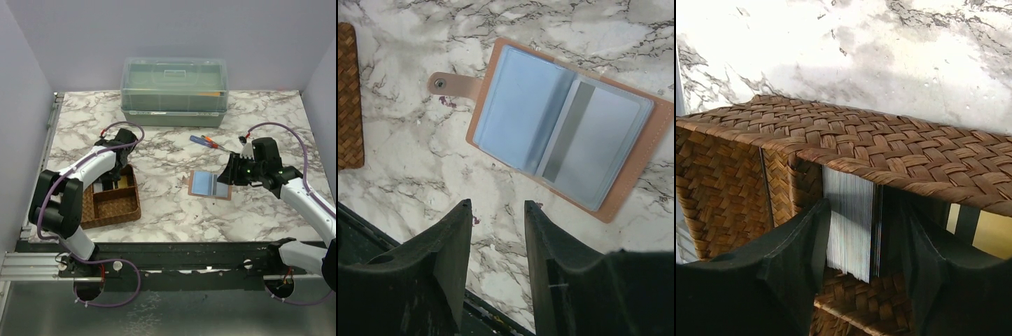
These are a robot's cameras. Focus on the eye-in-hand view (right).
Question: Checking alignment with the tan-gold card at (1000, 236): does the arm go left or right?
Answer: right

